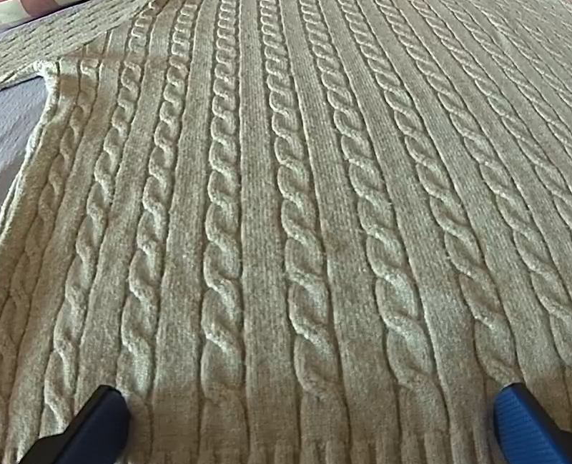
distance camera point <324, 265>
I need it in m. Around 0.136 meters.
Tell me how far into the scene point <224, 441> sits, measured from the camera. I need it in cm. I'd estimate 10.2 centimeters.
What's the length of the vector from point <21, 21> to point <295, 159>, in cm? My estimate is 38.3 centimeters.
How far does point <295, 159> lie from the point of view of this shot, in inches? Its depth is about 6.7 inches.
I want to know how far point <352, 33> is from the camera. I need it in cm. Depth: 25.1 centimeters.
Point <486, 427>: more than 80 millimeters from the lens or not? yes
